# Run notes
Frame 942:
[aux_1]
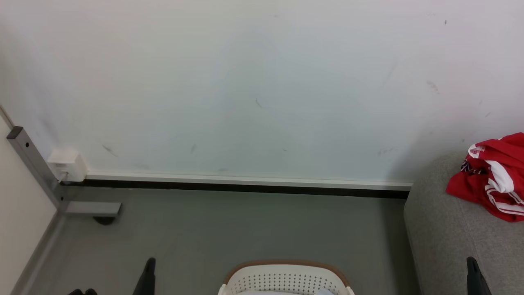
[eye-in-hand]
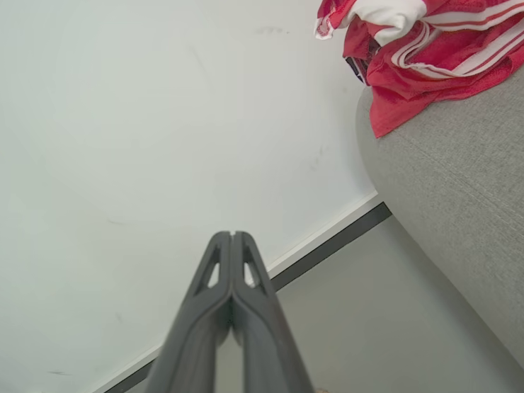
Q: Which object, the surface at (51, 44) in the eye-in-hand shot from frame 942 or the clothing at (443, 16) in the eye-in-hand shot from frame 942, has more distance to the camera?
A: the surface at (51, 44) in the eye-in-hand shot from frame 942
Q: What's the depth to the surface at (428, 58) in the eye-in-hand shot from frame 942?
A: approx. 28.7 cm
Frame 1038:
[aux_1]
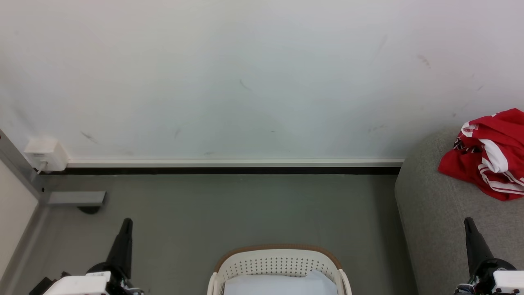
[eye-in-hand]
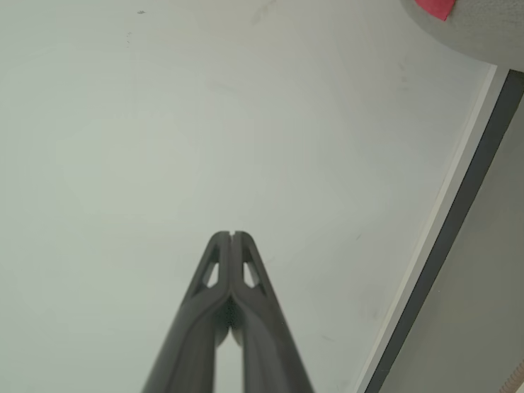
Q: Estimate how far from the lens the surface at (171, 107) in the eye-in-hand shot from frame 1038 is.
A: approx. 51.5 cm
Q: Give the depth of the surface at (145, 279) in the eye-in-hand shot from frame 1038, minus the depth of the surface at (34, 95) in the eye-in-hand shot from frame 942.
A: 13.8 cm
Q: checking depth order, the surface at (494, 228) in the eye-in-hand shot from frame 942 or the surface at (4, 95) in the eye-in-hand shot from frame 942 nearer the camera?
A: the surface at (494, 228) in the eye-in-hand shot from frame 942
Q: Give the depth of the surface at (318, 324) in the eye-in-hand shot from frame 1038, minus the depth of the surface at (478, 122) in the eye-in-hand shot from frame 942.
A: 49.0 cm
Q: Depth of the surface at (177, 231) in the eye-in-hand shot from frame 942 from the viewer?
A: approx. 66.9 cm
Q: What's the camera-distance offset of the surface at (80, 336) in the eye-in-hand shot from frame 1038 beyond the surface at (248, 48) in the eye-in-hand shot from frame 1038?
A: approx. 19.1 cm
